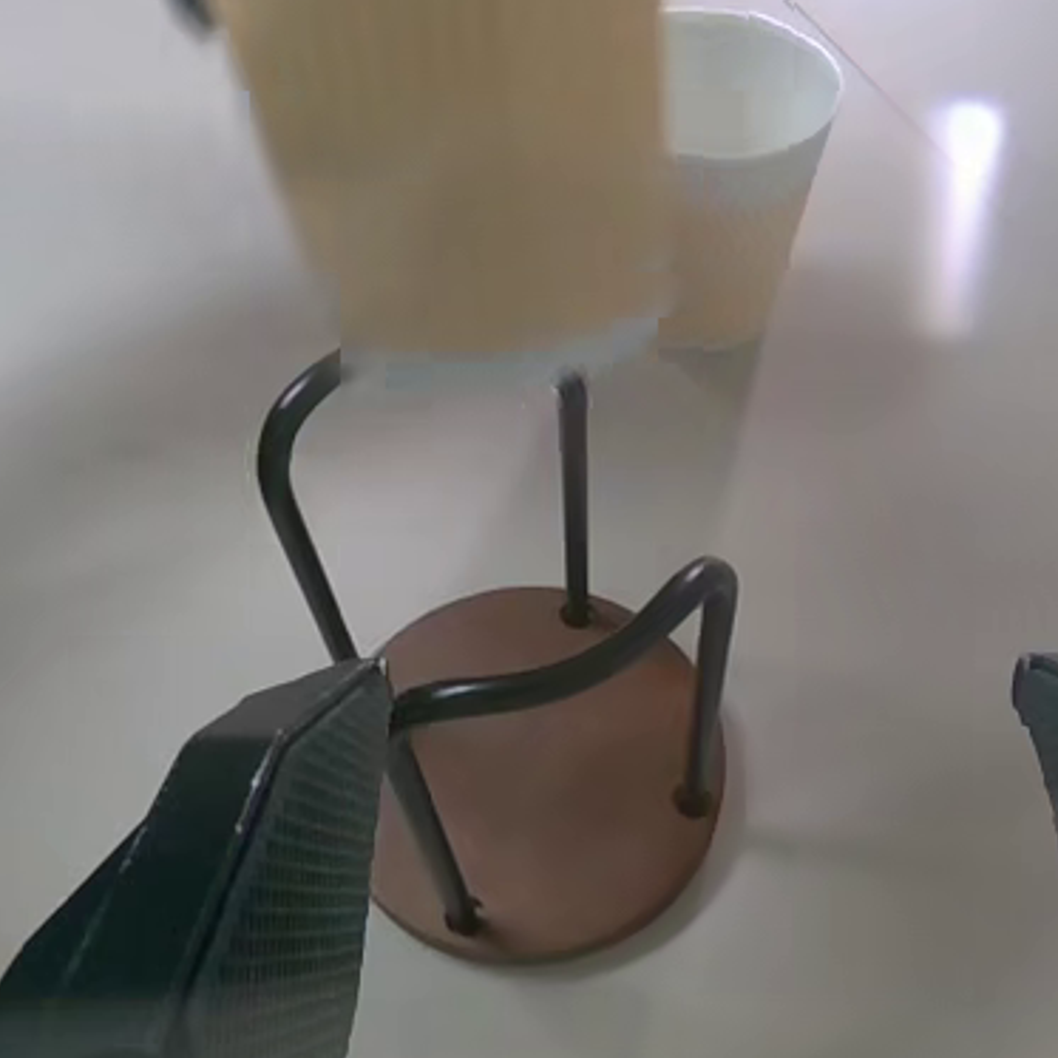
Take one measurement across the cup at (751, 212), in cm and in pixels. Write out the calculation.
Physical size ≈ 9.8 cm
Opposite edges: (750, 339), (753, 15)
Apparent size = √((753 − 750)² + (339 − 15)²) = 324 px
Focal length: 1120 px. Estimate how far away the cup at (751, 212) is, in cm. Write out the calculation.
Depth = focal length × physical size / apparent size = 1120 × 9.8 / 324 = 33.9 cm
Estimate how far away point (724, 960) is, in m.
0.269
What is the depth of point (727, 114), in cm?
34.7
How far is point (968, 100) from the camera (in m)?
0.452
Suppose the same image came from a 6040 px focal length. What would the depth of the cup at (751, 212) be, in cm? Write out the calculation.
Depth = focal length × physical size / apparent size = 6040 × 9.8 / 324 = 182.7 cm
